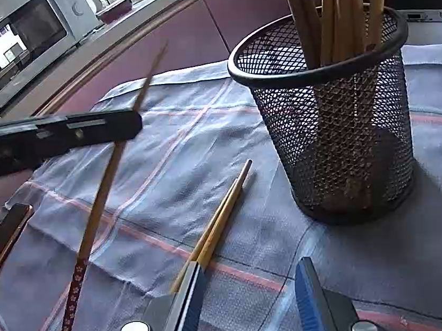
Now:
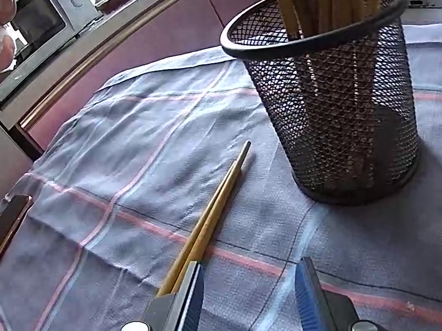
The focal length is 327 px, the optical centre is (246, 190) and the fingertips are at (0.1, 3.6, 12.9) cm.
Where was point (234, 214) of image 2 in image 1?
[235, 231]
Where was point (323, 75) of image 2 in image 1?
[324, 98]
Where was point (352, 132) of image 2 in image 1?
[351, 156]
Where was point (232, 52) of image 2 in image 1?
[240, 79]
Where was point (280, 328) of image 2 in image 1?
out of view
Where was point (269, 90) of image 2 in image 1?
[272, 114]
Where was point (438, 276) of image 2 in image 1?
[431, 293]
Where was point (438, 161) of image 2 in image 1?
[433, 182]
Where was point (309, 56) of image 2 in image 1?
[313, 86]
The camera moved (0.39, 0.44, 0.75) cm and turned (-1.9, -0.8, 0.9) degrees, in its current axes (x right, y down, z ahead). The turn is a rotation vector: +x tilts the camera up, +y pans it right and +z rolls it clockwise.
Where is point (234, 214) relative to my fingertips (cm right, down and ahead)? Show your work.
Same point in image 1: (235, 231)
Lens distortion: small
Without the rotation = (235, 231) rotated by (1.9, 0.8, -0.9) degrees = (240, 220)
Shift in x = 240 − 234 = 6 px, too small to triangulate
Depth ≈ 20.3 cm
Right of the camera = (x − centre x) × depth ÷ focal length = (234 − 246) × 20.3 ÷ 327 = -0.7 cm
Down from the camera = (y − centre y) × depth ÷ focal length = (214 − 190) × 20.3 ÷ 327 = 1.5 cm
Offset = (right, down, depth) − fingertips = (-0.7, 1.5, 20.3) − (0.1, 3.6, 12.9) = (-0.8, -2.1, 7.4) cm
Between the fingers? no
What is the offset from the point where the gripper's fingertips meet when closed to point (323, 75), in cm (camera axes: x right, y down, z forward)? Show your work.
Same point in image 1: (324, 98)
Lens distortion: too large to triangulate
Depth ≈ 11.8 cm
Right of the camera ≈ 3.0 cm
Down from the camera ≈ -4.4 cm
Offset = (right, down, depth) − fingertips = (3.0, -4.4, 11.8) − (0.1, 3.6, 12.9) = (2.9, -8.0, -1.1) cm
Between the fingers? no
